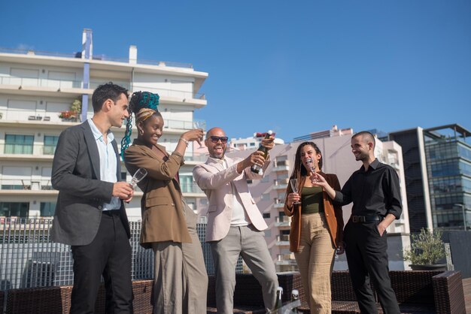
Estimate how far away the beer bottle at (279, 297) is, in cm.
204.5
